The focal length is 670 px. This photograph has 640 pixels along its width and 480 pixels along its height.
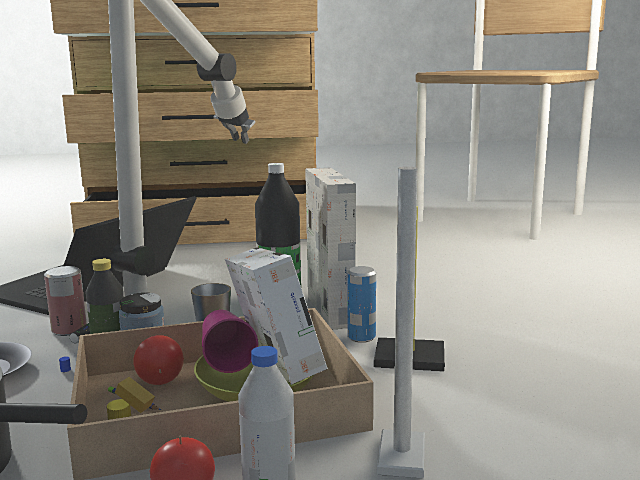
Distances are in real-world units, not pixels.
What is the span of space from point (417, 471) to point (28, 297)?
0.999 metres

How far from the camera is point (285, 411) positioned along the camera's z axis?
0.777 m

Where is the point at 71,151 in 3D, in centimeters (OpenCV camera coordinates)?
(-141.7, -50.4, 383.6)

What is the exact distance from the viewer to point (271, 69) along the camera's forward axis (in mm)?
2004

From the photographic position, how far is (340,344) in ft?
3.459

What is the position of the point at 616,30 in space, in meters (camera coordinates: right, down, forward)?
(1.776, -1.255, 4.032)

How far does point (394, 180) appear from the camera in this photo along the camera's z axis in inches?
112.53

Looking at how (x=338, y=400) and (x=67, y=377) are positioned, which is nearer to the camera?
(x=338, y=400)

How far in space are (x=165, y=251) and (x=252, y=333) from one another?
66.3cm

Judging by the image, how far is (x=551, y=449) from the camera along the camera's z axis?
2.950ft

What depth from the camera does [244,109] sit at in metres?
1.521

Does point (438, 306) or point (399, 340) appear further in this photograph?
point (438, 306)

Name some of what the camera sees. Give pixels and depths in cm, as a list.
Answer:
- can (65, 299): 127.0 cm

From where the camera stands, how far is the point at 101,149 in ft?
6.361

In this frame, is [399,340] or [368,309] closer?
[399,340]

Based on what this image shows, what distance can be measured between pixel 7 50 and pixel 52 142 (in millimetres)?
535

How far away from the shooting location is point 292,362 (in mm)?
935

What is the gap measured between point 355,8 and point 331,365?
311.0 cm
